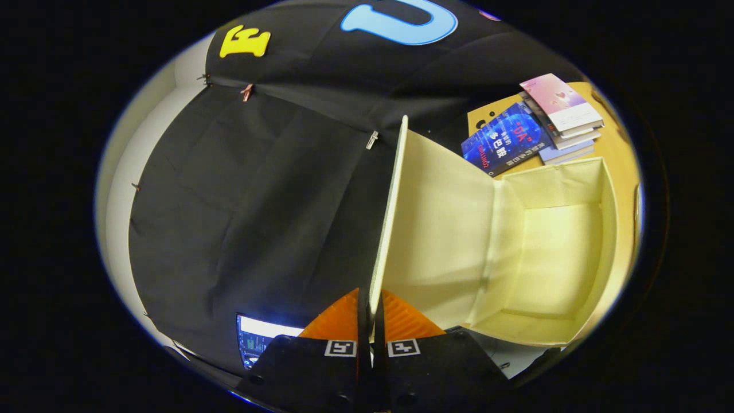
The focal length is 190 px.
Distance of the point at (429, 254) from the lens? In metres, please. 0.181 metres
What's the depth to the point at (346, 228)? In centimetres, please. 80.2 centimetres
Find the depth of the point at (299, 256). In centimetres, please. 73.1 centimetres
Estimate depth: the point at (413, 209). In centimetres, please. 18.0 centimetres
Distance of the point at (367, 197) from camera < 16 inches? no
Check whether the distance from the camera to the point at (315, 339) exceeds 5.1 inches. no
